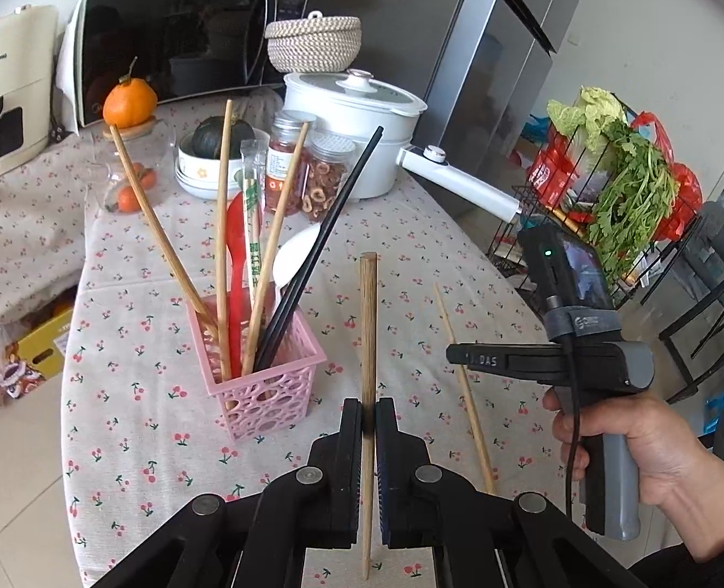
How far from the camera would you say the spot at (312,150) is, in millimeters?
I'd say 415 mm.
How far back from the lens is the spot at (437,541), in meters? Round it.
It's about 0.06 m away.
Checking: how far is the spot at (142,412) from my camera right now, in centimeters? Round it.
Maybe 23 cm.
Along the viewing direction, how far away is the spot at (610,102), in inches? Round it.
14 in from the camera.
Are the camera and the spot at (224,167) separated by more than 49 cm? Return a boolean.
False
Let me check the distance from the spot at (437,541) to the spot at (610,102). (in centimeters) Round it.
That's roughly 59 cm.
